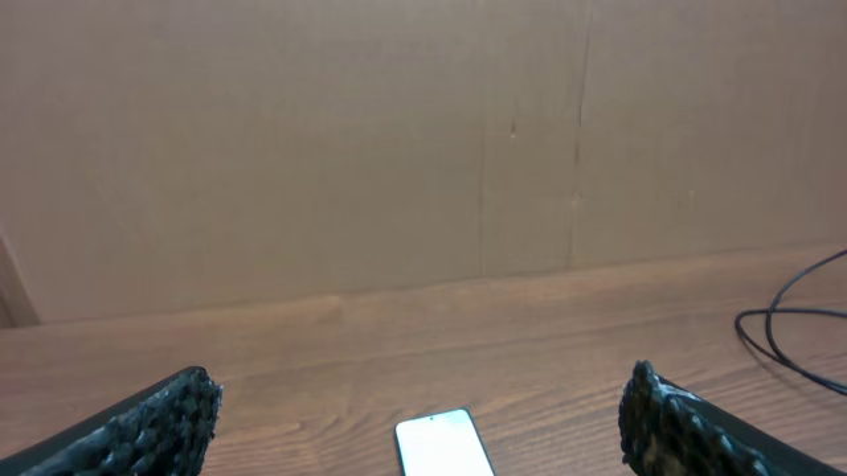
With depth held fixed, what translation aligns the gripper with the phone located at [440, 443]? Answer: 1.5 cm to the right and 27.2 cm down
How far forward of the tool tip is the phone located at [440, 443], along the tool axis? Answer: 20.2 cm
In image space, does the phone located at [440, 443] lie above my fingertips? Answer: no
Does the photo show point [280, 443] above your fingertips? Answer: no
